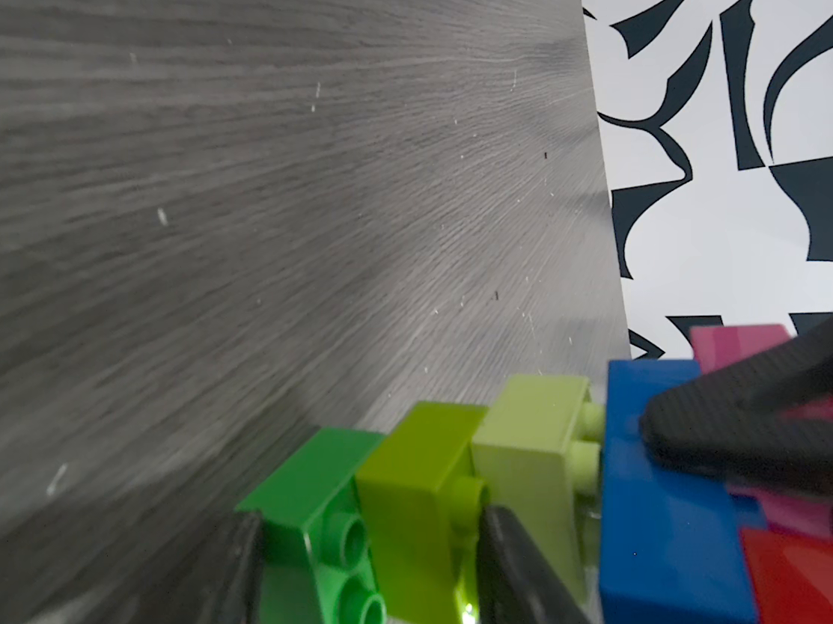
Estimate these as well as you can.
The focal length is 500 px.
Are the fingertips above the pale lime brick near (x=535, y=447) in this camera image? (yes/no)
no

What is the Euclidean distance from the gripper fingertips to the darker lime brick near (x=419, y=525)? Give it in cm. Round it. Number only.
2

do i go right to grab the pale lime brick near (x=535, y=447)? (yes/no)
yes

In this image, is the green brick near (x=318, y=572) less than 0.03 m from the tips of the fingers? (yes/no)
yes

